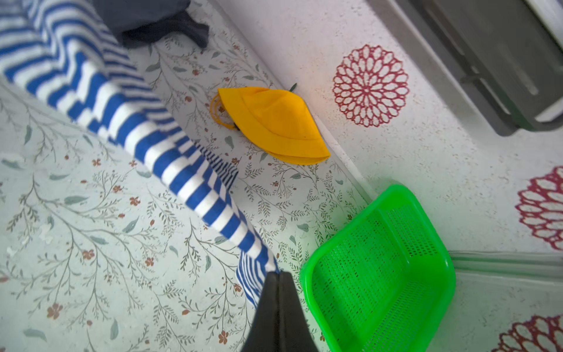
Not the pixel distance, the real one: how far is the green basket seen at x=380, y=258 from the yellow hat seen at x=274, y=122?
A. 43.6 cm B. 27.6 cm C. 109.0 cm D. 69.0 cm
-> A
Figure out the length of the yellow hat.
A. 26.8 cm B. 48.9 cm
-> A
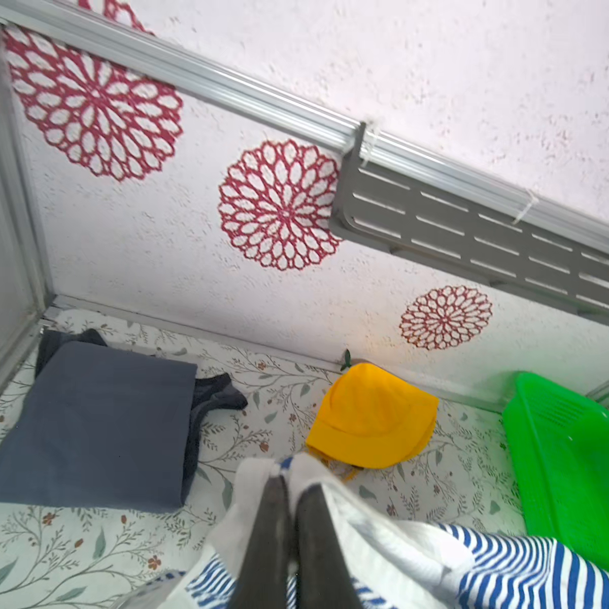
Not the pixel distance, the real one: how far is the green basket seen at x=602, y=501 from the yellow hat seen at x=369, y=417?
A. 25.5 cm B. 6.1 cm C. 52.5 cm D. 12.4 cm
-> C
